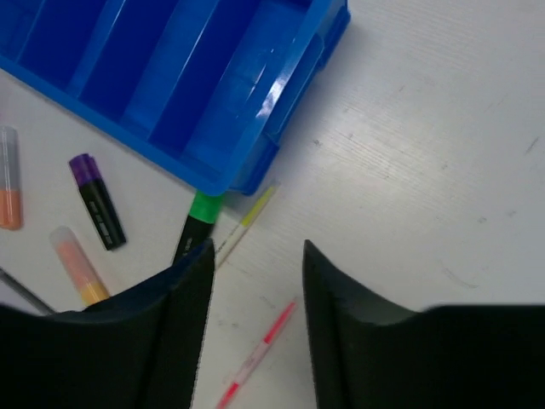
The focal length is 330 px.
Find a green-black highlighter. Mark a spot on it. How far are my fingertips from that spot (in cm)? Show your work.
Where the fingertips would meet: at (258, 246), depth ≈ 14.9 cm
Green-black highlighter: at (205, 209), depth ≈ 31.2 cm
Forward = object depth − fingertip depth = 31.2 − 14.9 = 16.3 cm
Right of the fingertips ≈ -5.6 cm
Down from the fingertips ≈ -1.7 cm
Total distance = √(forward² + right² + down²) = √(16.3² + (-5.6)² + (-1.7)²) = 17.3 cm
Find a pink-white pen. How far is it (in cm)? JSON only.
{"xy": [258, 354], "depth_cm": 31.1}
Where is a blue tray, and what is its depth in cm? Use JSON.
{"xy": [196, 83], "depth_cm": 28.9}
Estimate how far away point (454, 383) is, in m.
0.034
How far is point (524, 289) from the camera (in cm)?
25.9
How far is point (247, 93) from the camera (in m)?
0.314
